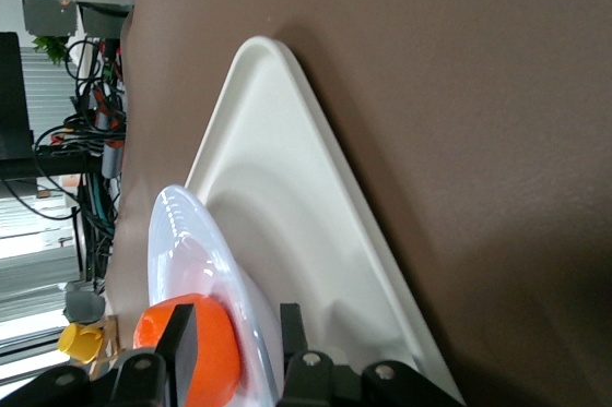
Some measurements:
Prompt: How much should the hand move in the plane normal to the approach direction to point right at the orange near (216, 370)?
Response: 0.012 m left / 0.042 m down

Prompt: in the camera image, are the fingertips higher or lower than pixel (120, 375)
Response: Higher

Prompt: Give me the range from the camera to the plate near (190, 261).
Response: About 0.288 m

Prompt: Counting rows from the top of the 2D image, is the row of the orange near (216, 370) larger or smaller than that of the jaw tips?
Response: Larger

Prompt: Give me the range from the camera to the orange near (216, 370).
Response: About 0.205 m

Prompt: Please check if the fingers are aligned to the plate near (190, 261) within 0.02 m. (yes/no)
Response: No

